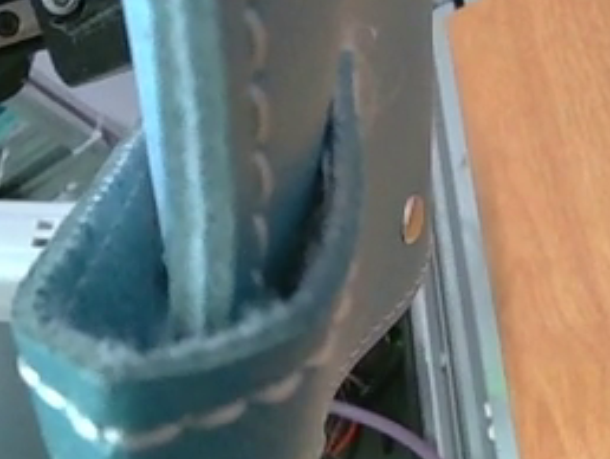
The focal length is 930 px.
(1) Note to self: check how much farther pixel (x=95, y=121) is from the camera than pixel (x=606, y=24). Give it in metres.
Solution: Approximately 0.261 m.
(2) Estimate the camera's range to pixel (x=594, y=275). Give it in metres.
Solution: Maybe 0.475 m.
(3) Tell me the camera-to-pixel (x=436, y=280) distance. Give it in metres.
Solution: Pixel (x=436, y=280) sits about 0.541 m away.
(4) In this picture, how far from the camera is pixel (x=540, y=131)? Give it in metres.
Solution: It's roughly 0.542 m from the lens.
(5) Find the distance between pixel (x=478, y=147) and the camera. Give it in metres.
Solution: Pixel (x=478, y=147) sits about 0.567 m away.
